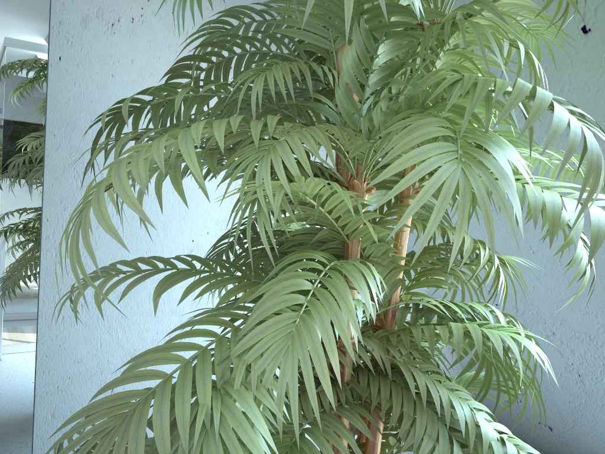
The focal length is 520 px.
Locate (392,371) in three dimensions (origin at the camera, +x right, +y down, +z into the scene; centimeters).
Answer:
(15, 24, 85)

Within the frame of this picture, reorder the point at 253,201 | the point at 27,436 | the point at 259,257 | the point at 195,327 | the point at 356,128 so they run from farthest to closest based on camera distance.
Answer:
the point at 195,327 → the point at 27,436 → the point at 259,257 → the point at 356,128 → the point at 253,201

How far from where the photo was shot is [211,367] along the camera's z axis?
61cm

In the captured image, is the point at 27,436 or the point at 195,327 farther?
the point at 195,327

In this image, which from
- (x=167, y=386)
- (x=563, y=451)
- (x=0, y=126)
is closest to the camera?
(x=167, y=386)

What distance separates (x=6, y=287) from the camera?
5.15ft

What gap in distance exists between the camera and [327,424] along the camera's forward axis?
0.74 metres

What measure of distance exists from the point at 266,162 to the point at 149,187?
1.25 meters

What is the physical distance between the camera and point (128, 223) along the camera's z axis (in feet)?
5.69

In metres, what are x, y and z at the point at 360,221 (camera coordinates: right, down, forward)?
(0.09, -0.01, 0.78)

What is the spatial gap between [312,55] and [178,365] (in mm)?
1229

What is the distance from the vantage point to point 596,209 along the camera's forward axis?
1.92ft

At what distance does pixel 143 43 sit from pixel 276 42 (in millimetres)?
954

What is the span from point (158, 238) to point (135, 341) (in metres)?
0.36

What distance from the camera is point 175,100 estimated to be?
0.86 metres

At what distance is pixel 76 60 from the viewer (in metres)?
1.61

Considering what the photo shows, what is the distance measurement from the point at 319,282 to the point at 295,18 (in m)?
0.45

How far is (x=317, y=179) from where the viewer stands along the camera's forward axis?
0.63m

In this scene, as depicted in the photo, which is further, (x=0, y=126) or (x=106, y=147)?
(x=0, y=126)

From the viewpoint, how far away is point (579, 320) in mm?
1860

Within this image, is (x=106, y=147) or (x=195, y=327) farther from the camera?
(x=195, y=327)

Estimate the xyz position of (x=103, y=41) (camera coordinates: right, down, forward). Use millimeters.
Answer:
(-627, -584, 1651)

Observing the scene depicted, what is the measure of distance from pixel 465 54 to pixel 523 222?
3.92ft
